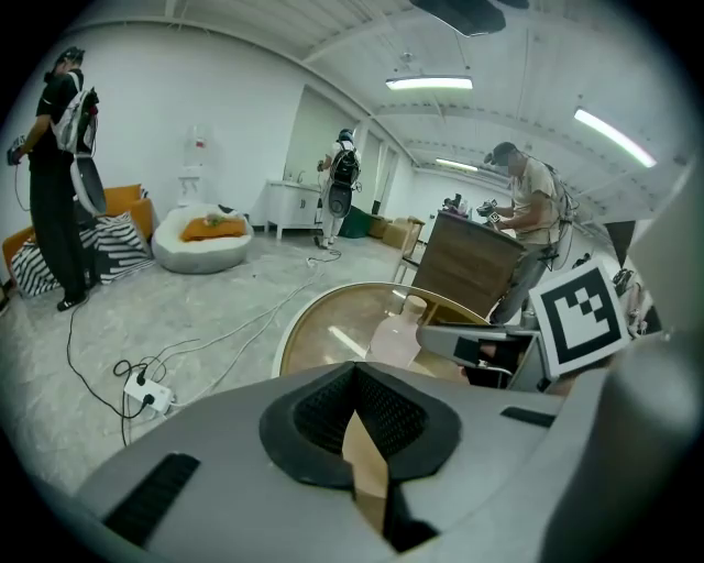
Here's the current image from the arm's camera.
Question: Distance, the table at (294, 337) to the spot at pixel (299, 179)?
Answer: roughly 2.92 meters

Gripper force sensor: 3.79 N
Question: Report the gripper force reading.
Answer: 3.79 N

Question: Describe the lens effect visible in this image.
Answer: Strong fisheye distortion with dark corners.

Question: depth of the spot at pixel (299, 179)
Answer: Maybe 2.46 meters.

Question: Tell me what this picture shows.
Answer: A wide-angle view from a gripper shows a white-walled room with a round table and three people wearing backpacks and headgear, at least some of them holding devices.

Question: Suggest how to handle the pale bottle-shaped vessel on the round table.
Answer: Grip it gently around its body and keep it upright so it doesn't tip over.

